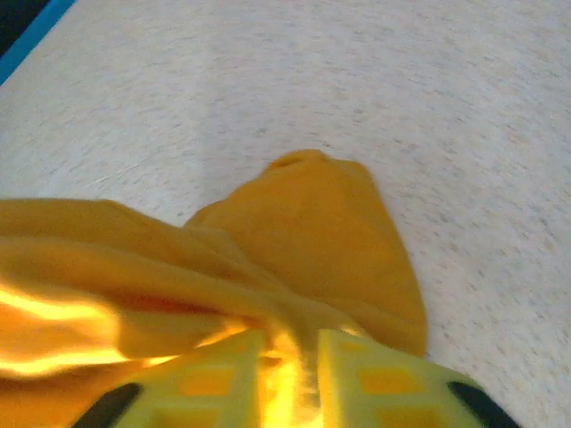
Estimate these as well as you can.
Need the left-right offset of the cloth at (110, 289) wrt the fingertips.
Left by 4.2 centimeters.

